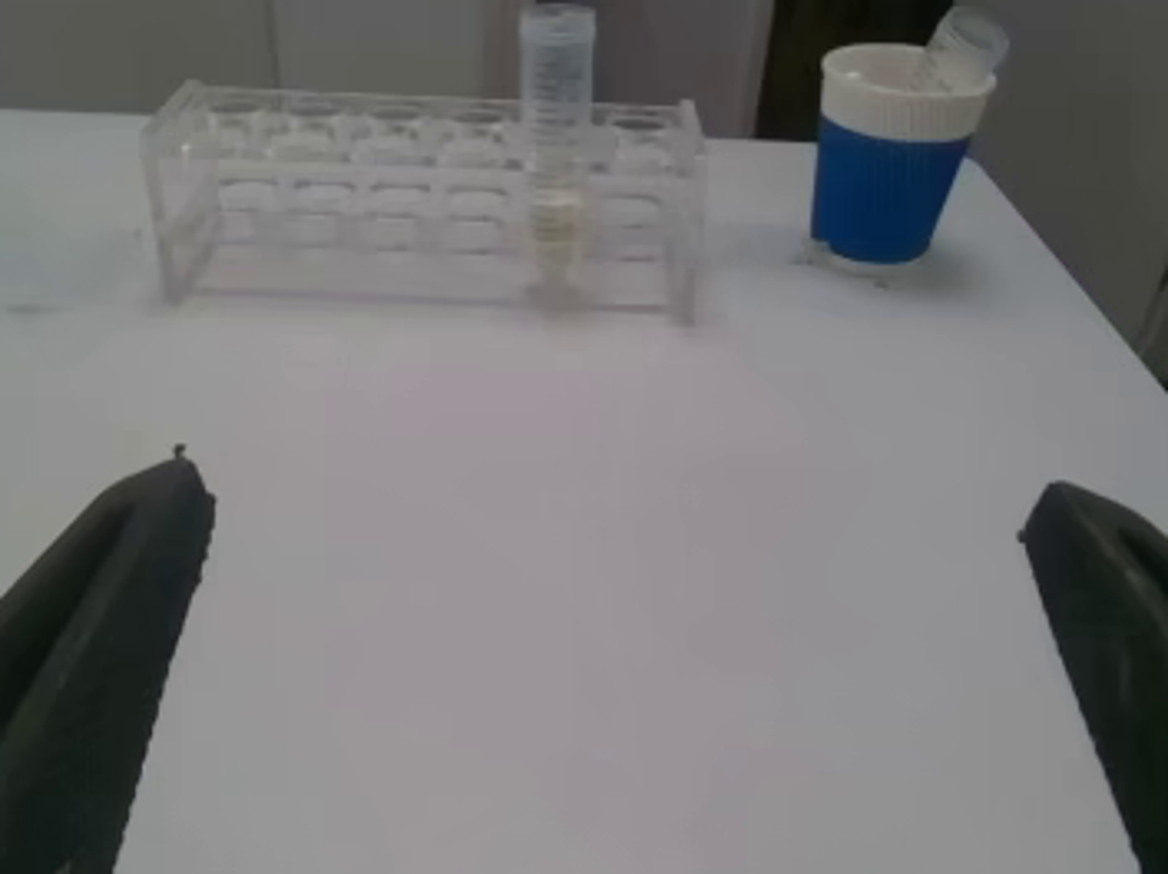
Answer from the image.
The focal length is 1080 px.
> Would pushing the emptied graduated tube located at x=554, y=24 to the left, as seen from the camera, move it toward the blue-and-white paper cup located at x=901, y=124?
no
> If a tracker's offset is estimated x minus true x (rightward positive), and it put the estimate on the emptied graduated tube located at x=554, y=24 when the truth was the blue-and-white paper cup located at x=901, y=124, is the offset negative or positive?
negative
